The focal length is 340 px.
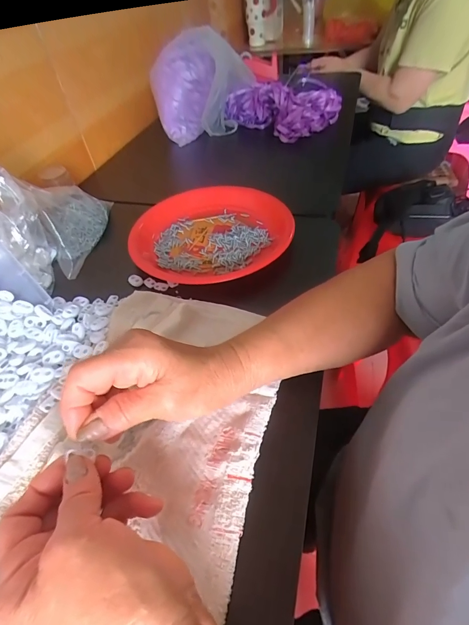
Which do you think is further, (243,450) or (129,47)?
(129,47)

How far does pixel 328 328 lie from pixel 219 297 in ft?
0.487

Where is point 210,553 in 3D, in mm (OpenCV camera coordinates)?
(-17, 167, 236)

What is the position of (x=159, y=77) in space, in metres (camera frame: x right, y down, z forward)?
(-0.147, -0.465, 0.672)

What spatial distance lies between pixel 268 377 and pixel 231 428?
0.194 ft

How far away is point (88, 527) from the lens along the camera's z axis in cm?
17.4

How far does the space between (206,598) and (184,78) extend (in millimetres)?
812

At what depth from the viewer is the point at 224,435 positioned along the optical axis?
29.3 cm

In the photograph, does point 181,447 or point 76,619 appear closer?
point 76,619

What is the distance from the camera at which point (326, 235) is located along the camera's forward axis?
20.80 inches

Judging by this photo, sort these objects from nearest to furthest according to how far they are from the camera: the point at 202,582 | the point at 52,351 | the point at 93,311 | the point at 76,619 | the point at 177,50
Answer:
the point at 76,619 < the point at 202,582 < the point at 52,351 < the point at 93,311 < the point at 177,50

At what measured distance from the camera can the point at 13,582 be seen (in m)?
0.165

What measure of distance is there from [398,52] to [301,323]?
1.132m

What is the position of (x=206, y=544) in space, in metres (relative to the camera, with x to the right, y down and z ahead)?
(-0.020, 0.164, 0.240)

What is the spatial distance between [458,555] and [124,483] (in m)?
0.199

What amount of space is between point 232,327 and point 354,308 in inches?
5.32

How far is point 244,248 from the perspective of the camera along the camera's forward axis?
1.564ft

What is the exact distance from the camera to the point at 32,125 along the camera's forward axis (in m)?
0.621

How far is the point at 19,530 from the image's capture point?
192 mm

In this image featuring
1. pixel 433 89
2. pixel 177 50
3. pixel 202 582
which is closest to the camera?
pixel 202 582

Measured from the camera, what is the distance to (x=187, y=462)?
284mm

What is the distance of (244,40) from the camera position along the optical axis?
4.141ft

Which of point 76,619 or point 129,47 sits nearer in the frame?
point 76,619
